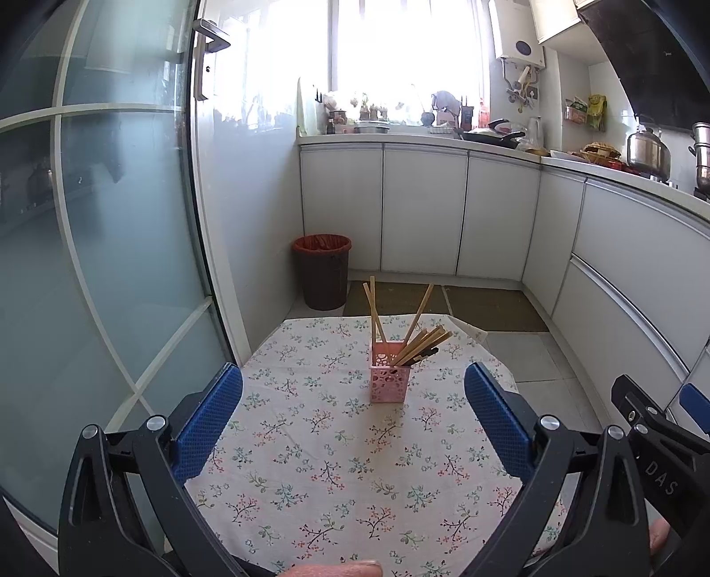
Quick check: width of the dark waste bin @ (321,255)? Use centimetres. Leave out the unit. 22.4
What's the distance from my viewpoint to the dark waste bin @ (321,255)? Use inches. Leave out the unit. 44.1
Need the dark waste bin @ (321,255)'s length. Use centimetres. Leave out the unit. 36.9
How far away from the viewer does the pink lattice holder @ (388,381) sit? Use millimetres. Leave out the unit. 472
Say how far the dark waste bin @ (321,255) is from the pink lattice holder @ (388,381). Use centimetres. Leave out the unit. 74.4
